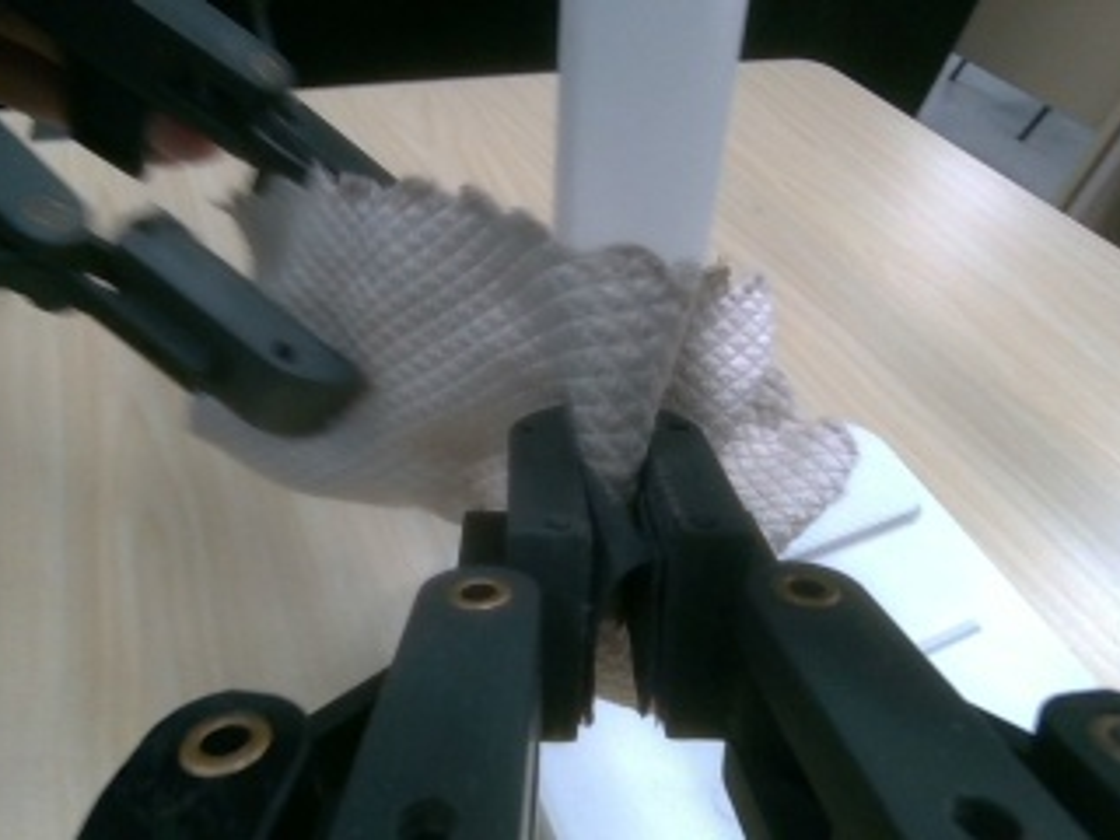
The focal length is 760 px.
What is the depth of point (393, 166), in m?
0.407
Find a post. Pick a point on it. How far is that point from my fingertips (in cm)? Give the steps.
Where the fingertips would meet: pixel (587, 479), depth ≈ 11.2 cm
Post: pixel (645, 120), depth ≈ 14.7 cm
Ahead = object depth − fingertip depth = 14.7 − 11.2 = 3.5 cm
Right of the fingertips ≈ 1.4 cm
Down from the fingertips ≈ -6.7 cm
Distance = √(ahead² + right² + down²) = √(3.5² + 1.4² + (-6.7)²) = 7.7 cm
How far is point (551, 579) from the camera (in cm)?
7.8
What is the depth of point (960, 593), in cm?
23.7
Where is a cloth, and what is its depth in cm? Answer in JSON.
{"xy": [488, 334], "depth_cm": 10.7}
